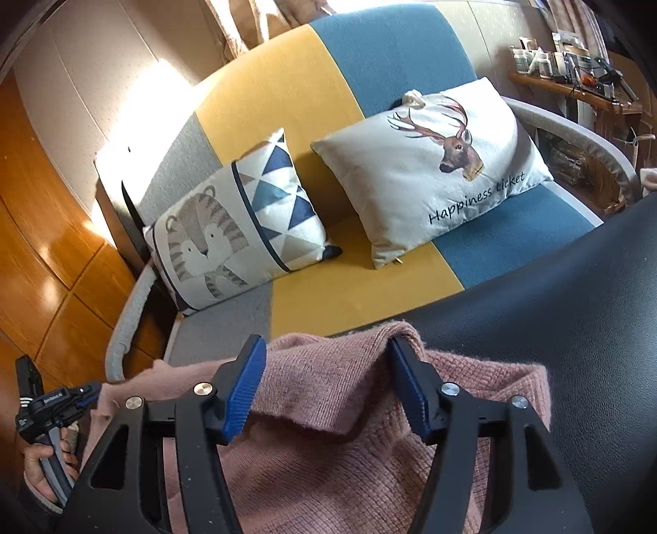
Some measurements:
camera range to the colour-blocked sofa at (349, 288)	503 mm
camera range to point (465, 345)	151 mm
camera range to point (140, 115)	632 mm
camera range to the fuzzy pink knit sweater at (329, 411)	106 mm
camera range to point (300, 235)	551 mm
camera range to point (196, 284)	611 mm
